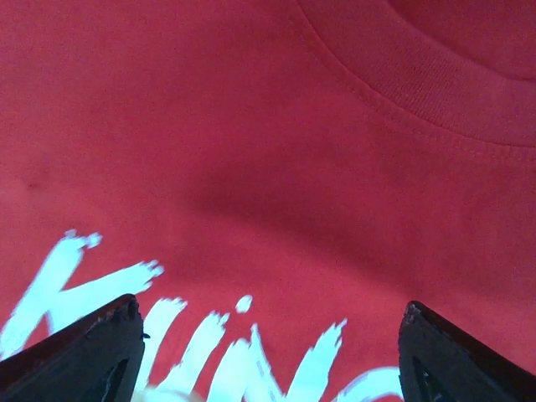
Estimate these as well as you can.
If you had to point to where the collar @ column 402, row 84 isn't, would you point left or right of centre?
Left
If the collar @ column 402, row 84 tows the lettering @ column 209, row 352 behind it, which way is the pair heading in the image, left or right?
Right
